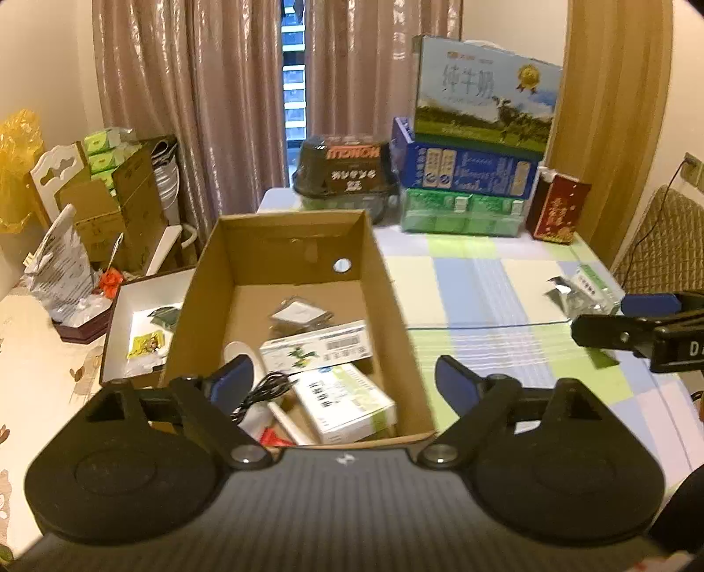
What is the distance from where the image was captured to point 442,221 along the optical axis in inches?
24.88

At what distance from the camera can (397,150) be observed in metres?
0.634

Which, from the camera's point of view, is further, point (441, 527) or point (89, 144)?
point (89, 144)

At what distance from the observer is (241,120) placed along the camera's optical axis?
141.3 cm

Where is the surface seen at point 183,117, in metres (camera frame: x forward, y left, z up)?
(1.290, 0.772, 0.774)

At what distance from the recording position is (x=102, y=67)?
41.98 inches

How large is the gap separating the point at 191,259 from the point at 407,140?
4.480ft

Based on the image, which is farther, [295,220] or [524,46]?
[524,46]

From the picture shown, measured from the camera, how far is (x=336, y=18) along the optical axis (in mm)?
1137

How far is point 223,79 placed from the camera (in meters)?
1.257

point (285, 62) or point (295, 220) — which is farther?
point (285, 62)

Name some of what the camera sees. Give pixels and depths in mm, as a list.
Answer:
- long white box (317, 346): 369 mm
- small packet (299, 315): 415 mm
- open cardboard box (387, 282): 342 mm
- dark container (348, 170): 573 mm
- red box (557, 211): 591 mm
- white open box (137, 326): 775 mm

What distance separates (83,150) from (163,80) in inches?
19.91

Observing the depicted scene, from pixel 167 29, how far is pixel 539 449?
176.7cm

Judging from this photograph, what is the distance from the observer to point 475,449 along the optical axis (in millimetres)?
60

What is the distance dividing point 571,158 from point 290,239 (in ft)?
2.684

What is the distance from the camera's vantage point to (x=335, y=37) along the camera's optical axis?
1.204 meters

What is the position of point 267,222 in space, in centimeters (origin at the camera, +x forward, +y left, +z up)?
(44.9, 11.0, 8.1)
